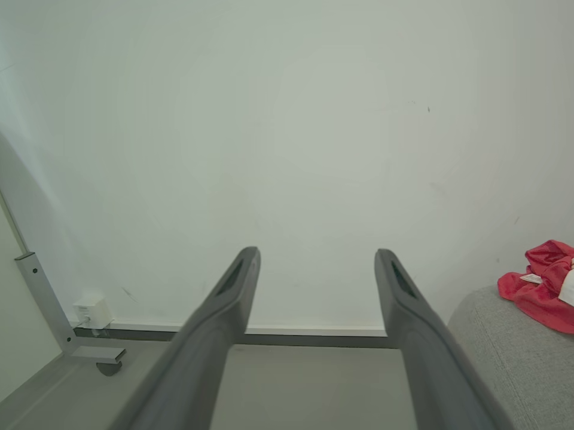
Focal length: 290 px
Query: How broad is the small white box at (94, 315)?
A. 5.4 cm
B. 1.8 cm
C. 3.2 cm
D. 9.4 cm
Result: D. 9.4 cm
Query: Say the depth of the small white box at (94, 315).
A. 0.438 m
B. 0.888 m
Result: B. 0.888 m
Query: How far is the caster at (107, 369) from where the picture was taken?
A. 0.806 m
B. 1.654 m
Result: A. 0.806 m
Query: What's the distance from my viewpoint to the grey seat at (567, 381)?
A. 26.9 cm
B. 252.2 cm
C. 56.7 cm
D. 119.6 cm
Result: A. 26.9 cm
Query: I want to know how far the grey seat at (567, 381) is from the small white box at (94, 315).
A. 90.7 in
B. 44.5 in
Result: B. 44.5 in
